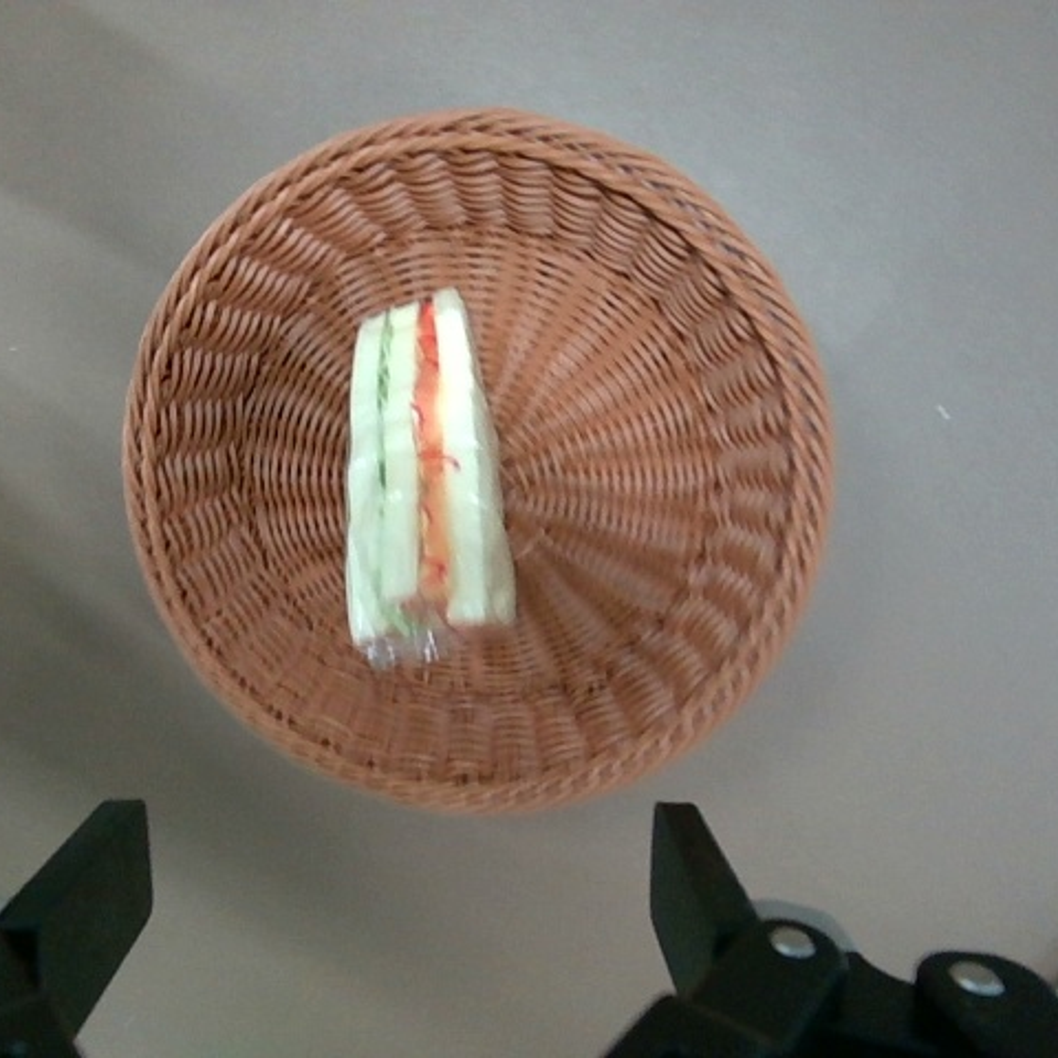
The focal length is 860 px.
distance from camera to the basket located at (686, 439)? (in centimetres) Number only.
Answer: 37.7
To pick up the basket located at (686, 439), how wide is it across? (in centimetres) Number only.
Answer: 28.8
need distance the sandwich located at (426, 483) to the basket located at (686, 439)
(in centimetres) Number only.
Answer: 12.9
